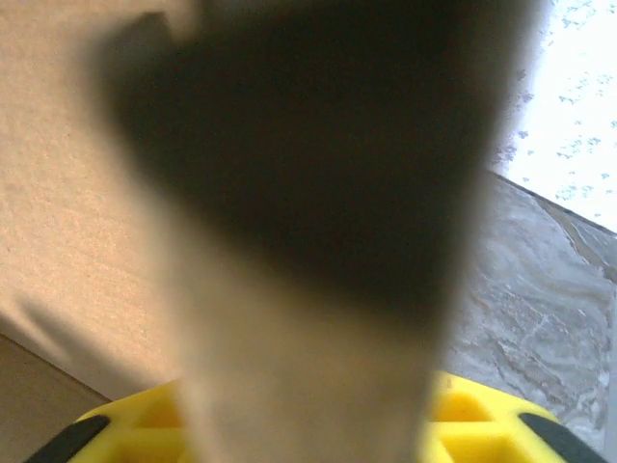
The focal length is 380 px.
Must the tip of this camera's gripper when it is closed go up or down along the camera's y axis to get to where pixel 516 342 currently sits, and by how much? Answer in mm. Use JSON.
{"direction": "down", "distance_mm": 99}

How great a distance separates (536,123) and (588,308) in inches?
9.96

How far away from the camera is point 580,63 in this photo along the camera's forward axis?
359 millimetres

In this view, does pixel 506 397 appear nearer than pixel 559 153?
Yes

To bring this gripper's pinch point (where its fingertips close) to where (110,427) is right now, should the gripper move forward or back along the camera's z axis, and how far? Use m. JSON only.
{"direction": "back", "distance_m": 0.032}

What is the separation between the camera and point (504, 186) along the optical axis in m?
0.523

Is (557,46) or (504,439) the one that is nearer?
(504,439)

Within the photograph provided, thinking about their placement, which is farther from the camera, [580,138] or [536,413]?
[580,138]

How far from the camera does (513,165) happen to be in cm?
50.5

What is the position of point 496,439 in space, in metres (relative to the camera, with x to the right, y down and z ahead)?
(0.029, 0.032, 0.058)

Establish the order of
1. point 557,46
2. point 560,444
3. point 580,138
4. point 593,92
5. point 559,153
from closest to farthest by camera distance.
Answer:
point 560,444
point 557,46
point 593,92
point 580,138
point 559,153

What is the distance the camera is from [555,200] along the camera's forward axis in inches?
20.86

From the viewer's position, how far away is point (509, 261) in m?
0.486

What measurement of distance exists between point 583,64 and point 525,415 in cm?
42.0

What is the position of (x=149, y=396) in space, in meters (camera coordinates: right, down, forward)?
(-0.030, 0.031, 0.071)

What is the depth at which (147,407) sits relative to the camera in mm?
67

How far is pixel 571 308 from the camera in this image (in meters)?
0.483

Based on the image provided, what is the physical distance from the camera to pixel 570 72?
370mm

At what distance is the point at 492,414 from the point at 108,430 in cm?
6.4

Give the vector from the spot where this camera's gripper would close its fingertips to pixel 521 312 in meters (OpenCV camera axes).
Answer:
(0.262, 0.064, 0.372)

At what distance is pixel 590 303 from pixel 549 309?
0.067 m

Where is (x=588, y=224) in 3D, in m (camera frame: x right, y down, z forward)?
(0.399, -0.011, 0.534)

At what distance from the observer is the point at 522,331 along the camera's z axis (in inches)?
18.02

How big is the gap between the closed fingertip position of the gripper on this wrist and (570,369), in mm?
498

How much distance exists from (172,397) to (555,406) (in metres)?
0.509

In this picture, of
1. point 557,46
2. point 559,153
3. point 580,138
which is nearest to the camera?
point 557,46

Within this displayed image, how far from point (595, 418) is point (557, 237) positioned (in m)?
0.224
